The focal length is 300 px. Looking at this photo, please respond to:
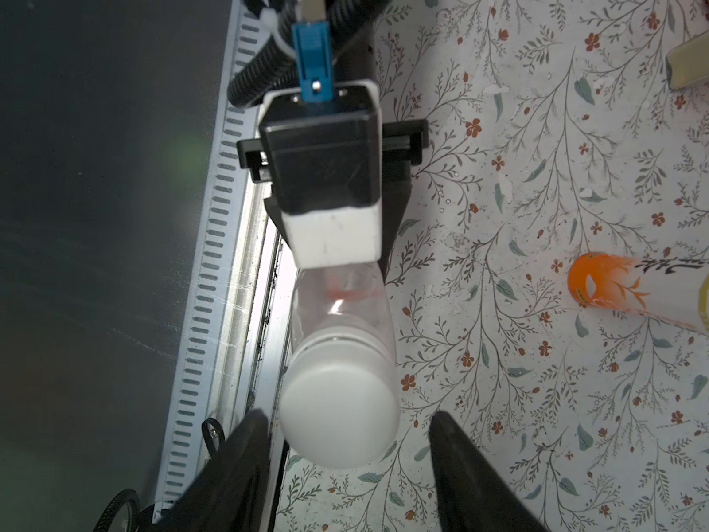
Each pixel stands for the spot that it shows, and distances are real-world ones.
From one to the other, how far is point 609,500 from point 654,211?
34.1 centimetres

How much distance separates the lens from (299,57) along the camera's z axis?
0.310ft

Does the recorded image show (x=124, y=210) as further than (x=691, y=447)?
No

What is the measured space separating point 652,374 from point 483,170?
32.2cm

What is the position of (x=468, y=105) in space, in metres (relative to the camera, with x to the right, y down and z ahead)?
(0.125, -0.165, 0.329)

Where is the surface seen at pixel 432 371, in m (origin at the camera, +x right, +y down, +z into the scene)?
(0.091, 0.114, 0.352)

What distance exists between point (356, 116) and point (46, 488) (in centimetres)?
49.3

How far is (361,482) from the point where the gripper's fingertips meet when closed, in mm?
321

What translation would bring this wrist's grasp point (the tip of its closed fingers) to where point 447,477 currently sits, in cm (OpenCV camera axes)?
(2.8, 0.7, -1.0)

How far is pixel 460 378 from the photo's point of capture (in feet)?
1.167

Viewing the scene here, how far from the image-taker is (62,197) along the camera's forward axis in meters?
0.298

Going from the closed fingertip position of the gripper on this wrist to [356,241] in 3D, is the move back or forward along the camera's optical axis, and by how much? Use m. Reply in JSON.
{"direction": "forward", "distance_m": 0.020}

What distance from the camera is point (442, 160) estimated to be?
13.04 inches

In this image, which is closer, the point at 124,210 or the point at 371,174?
the point at 371,174

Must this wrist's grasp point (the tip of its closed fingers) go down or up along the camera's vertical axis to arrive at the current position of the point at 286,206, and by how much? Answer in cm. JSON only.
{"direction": "up", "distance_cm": 6.9}

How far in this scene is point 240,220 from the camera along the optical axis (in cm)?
31.6

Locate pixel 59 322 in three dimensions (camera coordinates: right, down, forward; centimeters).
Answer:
(-31.3, 5.5, 30.9)

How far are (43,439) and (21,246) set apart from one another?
0.196 m

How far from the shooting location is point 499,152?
0.337 metres

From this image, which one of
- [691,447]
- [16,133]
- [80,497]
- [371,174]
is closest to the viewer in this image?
[371,174]

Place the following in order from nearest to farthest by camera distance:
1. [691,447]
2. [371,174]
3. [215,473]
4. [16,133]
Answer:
[215,473] < [371,174] < [16,133] < [691,447]

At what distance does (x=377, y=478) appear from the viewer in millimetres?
357

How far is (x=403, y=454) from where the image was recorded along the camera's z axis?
0.357 m

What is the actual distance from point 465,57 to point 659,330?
386mm

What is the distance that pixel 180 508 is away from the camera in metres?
0.064

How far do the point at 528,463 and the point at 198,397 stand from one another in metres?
0.400
